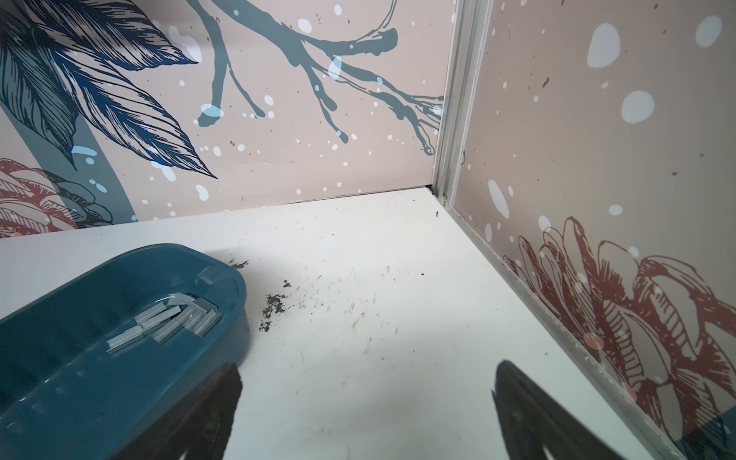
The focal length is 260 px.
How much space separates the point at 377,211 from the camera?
0.444 metres

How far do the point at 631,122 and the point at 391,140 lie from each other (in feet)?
1.084

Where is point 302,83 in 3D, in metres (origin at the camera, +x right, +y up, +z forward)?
(-0.103, 0.212, 0.410)

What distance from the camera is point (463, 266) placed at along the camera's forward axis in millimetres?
341

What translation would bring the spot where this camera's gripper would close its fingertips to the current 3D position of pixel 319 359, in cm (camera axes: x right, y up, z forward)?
(-4.4, -6.9, 15.1)

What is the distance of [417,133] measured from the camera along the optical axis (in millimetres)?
491

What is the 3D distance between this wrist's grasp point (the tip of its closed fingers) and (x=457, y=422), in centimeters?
16.5

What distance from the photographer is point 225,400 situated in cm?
8.5

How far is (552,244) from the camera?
315 millimetres

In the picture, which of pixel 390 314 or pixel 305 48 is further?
pixel 305 48

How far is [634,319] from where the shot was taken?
0.240 metres

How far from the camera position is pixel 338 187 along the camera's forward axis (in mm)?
511

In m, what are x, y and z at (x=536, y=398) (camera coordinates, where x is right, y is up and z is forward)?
(0.049, -0.046, 0.074)

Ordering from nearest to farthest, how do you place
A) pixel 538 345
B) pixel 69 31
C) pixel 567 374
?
pixel 567 374, pixel 538 345, pixel 69 31

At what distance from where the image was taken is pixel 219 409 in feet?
0.268

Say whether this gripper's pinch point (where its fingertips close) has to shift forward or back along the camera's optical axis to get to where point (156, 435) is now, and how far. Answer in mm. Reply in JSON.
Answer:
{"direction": "back", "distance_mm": 32}

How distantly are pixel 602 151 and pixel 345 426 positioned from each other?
322 millimetres

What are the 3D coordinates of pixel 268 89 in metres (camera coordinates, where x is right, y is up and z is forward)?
(-0.154, 0.200, 0.404)

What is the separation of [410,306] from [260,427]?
17.3 cm

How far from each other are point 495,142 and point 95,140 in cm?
59.8

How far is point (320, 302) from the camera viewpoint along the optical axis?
0.298 m

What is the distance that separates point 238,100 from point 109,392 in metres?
0.365

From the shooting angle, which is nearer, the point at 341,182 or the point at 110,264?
the point at 110,264

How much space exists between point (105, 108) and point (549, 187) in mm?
605

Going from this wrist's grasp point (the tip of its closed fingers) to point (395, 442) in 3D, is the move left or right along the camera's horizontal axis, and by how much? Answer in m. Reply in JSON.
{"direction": "right", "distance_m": 0.022}

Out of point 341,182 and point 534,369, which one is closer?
point 534,369

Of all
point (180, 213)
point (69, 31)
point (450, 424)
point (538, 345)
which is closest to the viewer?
point (450, 424)
